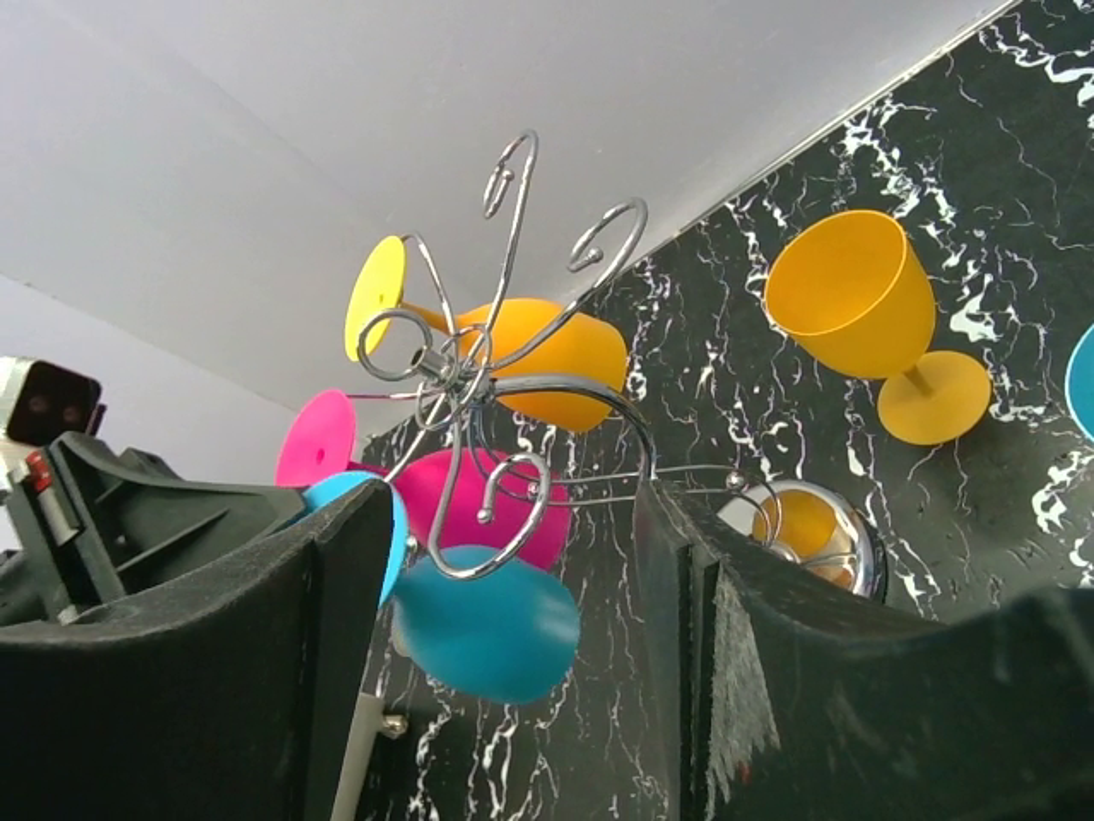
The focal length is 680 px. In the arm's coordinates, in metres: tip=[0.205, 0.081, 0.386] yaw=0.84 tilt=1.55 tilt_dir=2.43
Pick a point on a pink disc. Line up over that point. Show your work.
Pink disc: at (320, 440)
Going straight down, the gripper lands at: (1014, 740)
Gap right in the image ~ -0.197 m
Gap up in the image ~ 0.135 m
Image right, in the arm's axes = (cos(yaw), sin(yaw)) = (cos(0.84), sin(0.84)) = (0.667, 0.745)
Image up, in the arm's axes = (-sin(yaw), cos(yaw)) = (-0.745, 0.667)
Move = gap right * image right + gap up * image up = -0.197 * (0.667, 0.745) + 0.135 * (-0.745, 0.667) = (-0.232, -0.057) m
Goal = tip + move = (0.205, 0.081) + (-0.232, -0.057) = (-0.027, 0.024) m
Distance to move = sqrt((-0.232)**2 + (-0.057)**2) = 0.239 m
Lined up already (within 0.02 m)? 0.239 >= 0.02, so no
